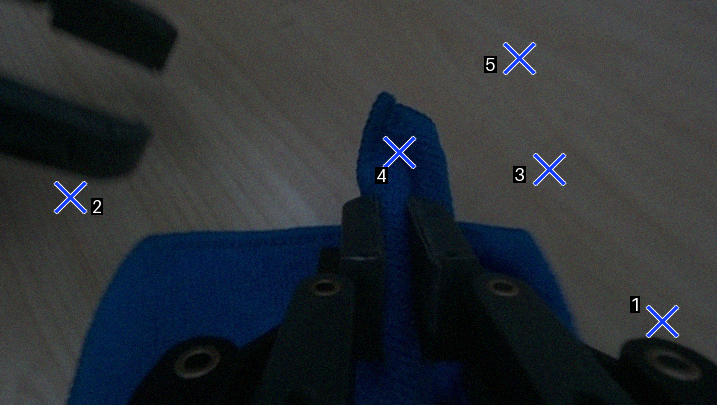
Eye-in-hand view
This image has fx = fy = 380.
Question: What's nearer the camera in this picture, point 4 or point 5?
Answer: point 4

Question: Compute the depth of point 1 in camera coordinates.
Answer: 130mm

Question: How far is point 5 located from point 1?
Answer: 142mm

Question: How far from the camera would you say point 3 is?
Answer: 165mm

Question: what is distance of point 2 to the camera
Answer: 161mm

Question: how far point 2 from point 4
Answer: 146mm

